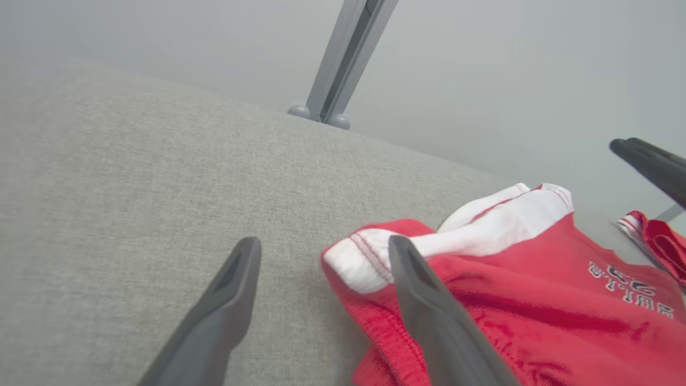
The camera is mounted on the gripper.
Question: Not the pixel distance, the real one: how far is the garment near (535, 340) from the surface at (341, 46)?
1) 481 millimetres 2) 261 millimetres
Answer: 1)

Question: What distance is the garment near (535, 340) from the camera at?
1) 130 millimetres 2) 568 millimetres 3) 272 millimetres
Answer: 1)

Question: am i right that the surface at (356, 166) is further from camera than the surface at (375, 363)
1) Yes 2) No
Answer: 1)

Question: The surface at (341, 46) closer than 1000 millimetres to the lens?
1) No 2) Yes
Answer: 2)

Question: Which sits in front relative to the camera, the surface at (275, 209) or the surface at (269, 331)?
1) the surface at (269, 331) 2) the surface at (275, 209)
Answer: 1)

Question: Compute the depth of the surface at (60, 184) in camera coordinates.
1) 143 millimetres 2) 87 millimetres
Answer: 1)

